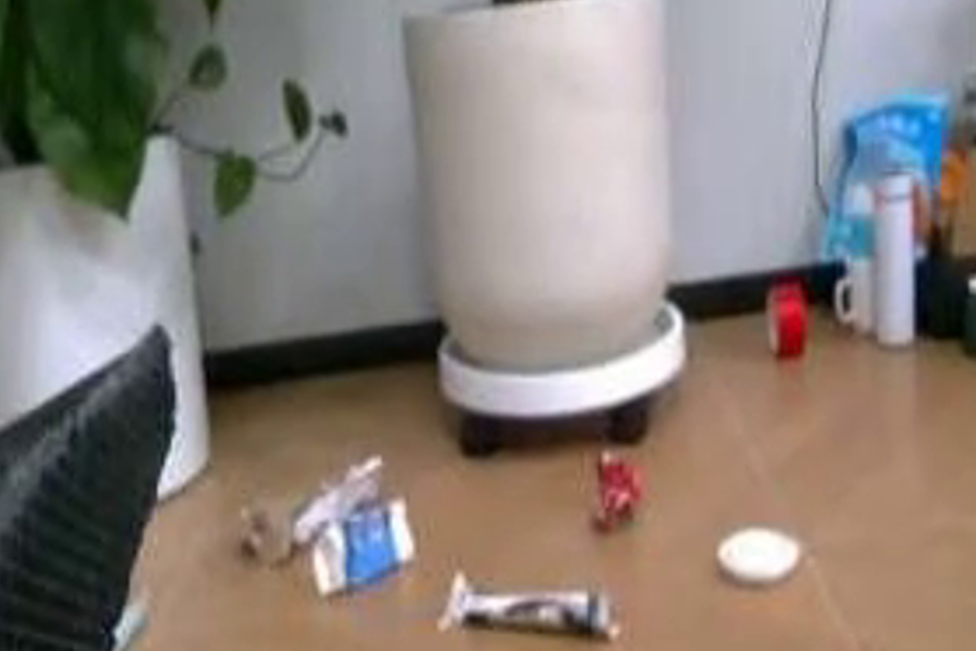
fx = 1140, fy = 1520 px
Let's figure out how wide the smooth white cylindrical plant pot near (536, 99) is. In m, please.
0.35 m
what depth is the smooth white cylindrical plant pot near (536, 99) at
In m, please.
1.56 m
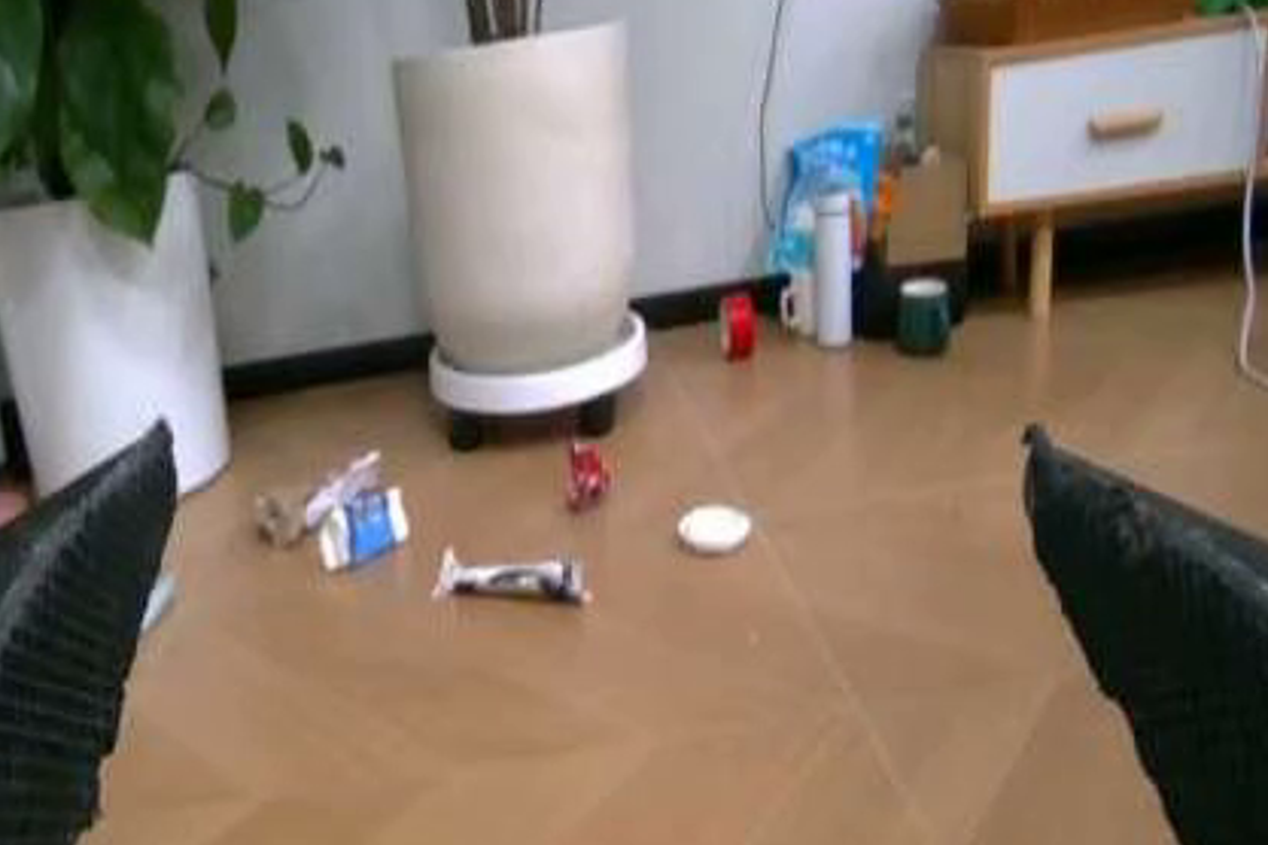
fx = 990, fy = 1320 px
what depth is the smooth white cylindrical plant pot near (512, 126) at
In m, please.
1.51 m
